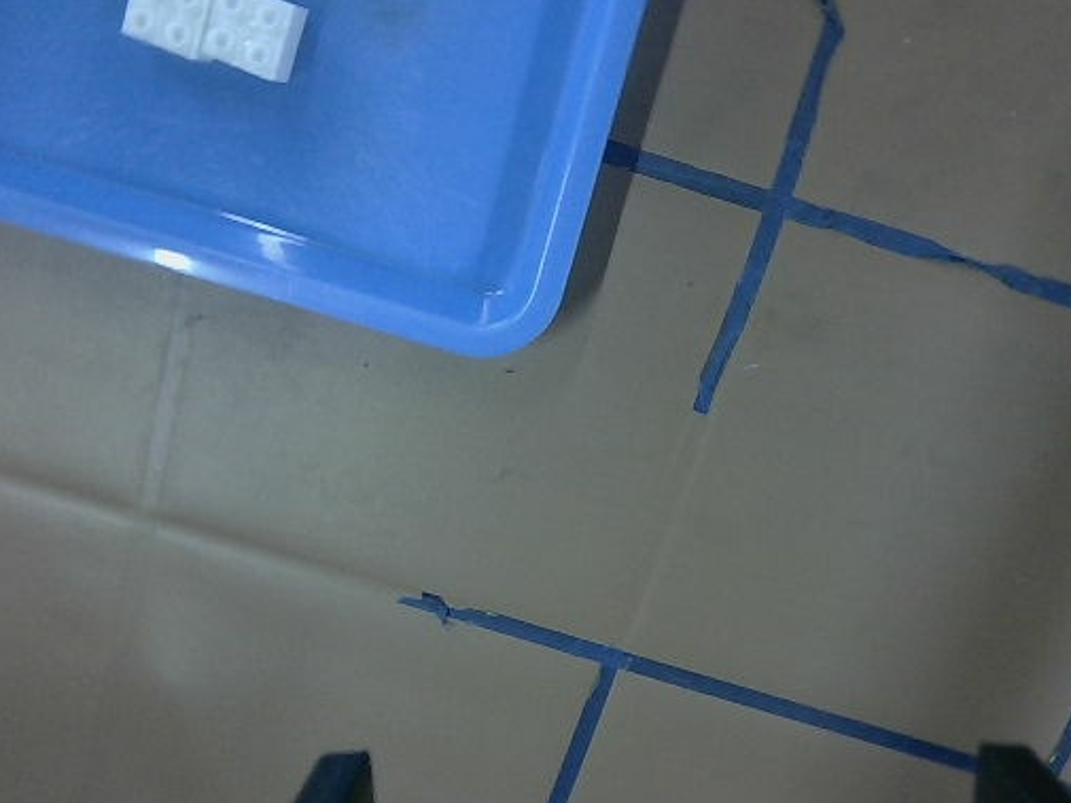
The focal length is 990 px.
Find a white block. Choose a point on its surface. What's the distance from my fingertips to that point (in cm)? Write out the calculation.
Where the fingertips would meet: at (668, 770), depth ≈ 16.0 cm
White block: at (255, 28), depth ≈ 40.5 cm
Forward = object depth - fingertip depth = 40.5 - 16.0 = 24.5 cm
Right of the fingertips ≈ -15.2 cm
Down from the fingertips ≈ -21.7 cm
Straight-line distance = sqrt(forward^2 + right^2 + down^2) = sqrt(24.5^2 + (-15.2)^2 + (-21.7)^2) = 36.1 cm
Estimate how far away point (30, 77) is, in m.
0.43
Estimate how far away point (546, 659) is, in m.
0.51
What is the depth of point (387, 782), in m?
0.53
